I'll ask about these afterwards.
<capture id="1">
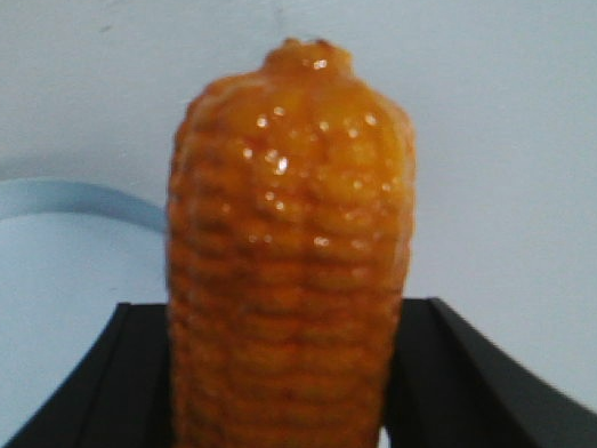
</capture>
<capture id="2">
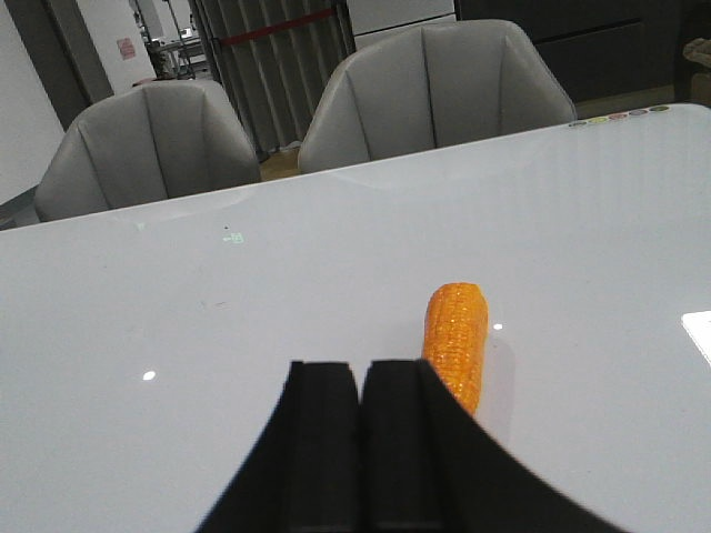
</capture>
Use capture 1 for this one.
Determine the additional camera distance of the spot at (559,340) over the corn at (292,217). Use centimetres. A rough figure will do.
Approx. 16 cm.

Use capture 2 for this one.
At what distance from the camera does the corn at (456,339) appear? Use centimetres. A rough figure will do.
Approx. 36 cm.

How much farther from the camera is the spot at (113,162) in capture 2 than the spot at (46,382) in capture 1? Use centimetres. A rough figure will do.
101 cm.

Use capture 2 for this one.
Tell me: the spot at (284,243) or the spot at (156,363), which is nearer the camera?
The spot at (156,363).

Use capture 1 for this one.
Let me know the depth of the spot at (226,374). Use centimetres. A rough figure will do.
Approx. 8 cm.

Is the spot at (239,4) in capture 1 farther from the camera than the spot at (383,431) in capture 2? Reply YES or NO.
YES.

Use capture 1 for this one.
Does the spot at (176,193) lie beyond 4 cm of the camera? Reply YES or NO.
YES.

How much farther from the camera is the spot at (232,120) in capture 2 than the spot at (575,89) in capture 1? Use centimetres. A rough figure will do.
91 cm.

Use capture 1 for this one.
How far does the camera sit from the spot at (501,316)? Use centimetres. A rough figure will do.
Approx. 24 cm.

